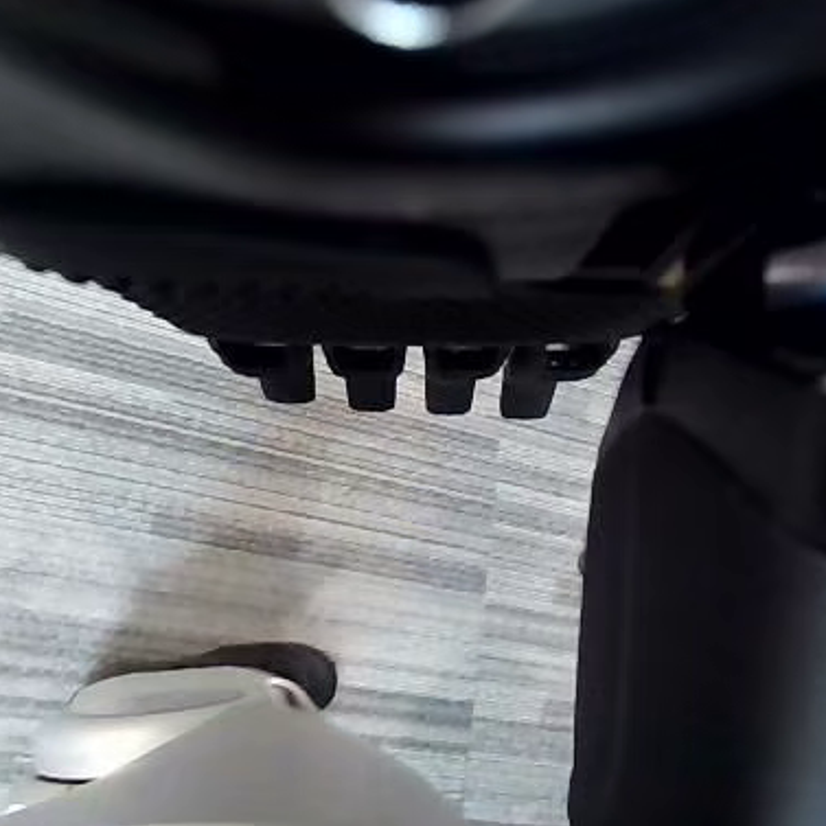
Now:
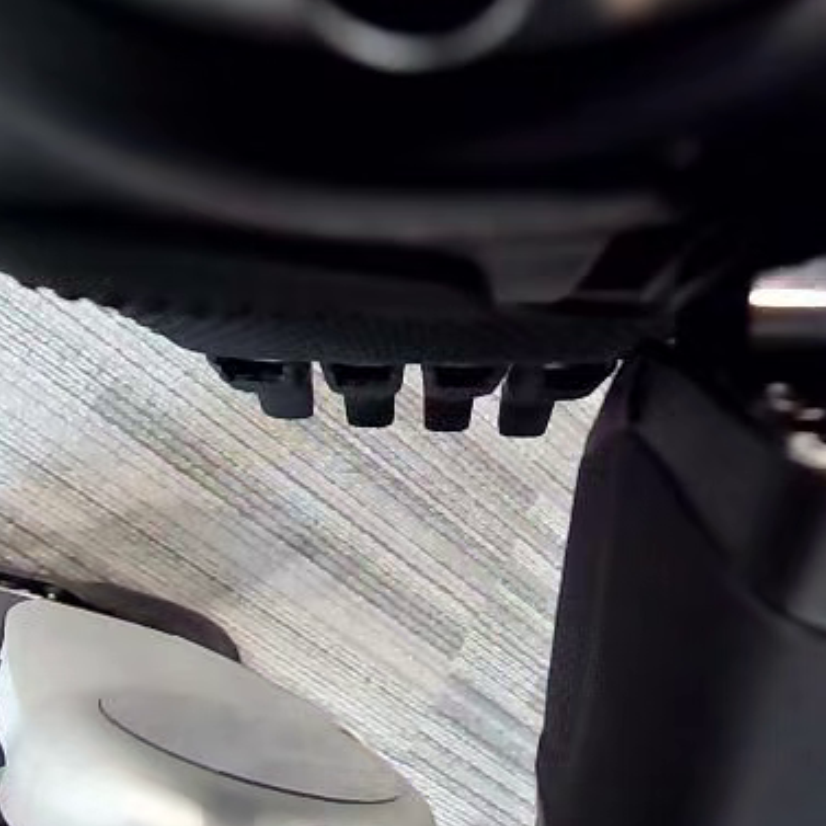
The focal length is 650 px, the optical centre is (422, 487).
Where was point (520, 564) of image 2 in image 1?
[506, 503]
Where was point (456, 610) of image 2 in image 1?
[472, 558]
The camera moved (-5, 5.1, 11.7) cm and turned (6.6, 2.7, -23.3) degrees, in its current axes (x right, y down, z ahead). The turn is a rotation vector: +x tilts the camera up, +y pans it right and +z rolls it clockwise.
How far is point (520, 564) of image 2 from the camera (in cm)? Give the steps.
Match in image 1: (506, 503)
Lens distortion: small
Without the rotation = (506, 503) rotated by (-6.6, -2.7, 23.3) degrees = (448, 602)
Parallax in x = 448 - 520 = -72 px
Pixels from centre = 448 - 422 = 26 px
Depth = (focal length * move right - pixels from centre * move ahead) / parallax = (650 * (-5) - 26 * 11.7) / (-72) = (-3250 - 304.2) / (-72) = -3554.2 / (-72) = 49.4 cm
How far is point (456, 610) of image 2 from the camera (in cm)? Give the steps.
Match in image 1: (472, 558)
Lens distortion: small
Without the rotation = (472, 558) rotated by (-6.6, -2.7, 23.3) degrees = (395, 641)
Parallax in x = 395 - 456 = -61 px
Pixels from centre = 395 - 422 = -27 px
Depth = (focal length * move right - pixels from centre * move ahead) / parallax = (650 * (-5) - (-27) * 11.7) / (-61) = (-3250 - (-315.9)) / (-61) = -2934.1 / (-61) = 48.1 cm
